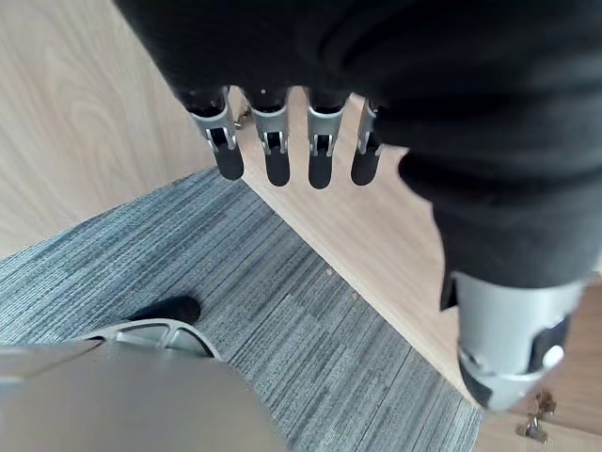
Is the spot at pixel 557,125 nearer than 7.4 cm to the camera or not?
yes
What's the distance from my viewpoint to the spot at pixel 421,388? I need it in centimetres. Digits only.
67.2
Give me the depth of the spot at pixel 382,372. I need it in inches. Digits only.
25.5
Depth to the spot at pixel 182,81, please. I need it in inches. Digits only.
2.7
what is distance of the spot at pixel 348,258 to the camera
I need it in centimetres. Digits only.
62.2
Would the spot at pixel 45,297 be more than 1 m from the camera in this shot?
no
